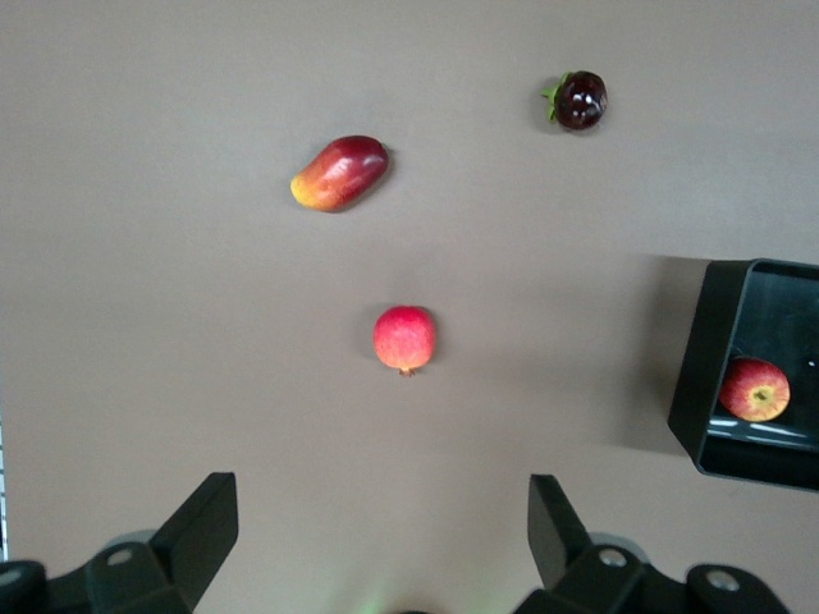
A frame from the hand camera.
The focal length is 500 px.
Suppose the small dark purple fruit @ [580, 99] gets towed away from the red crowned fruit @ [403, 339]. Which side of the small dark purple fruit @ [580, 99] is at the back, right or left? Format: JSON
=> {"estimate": "left"}
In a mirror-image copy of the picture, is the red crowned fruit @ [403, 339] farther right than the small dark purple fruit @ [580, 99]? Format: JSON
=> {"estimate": "yes"}
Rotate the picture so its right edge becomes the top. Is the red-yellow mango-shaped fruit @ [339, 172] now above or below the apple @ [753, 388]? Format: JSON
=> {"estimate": "below"}
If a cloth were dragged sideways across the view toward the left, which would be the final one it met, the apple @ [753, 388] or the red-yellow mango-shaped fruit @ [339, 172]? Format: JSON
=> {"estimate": "the red-yellow mango-shaped fruit"}
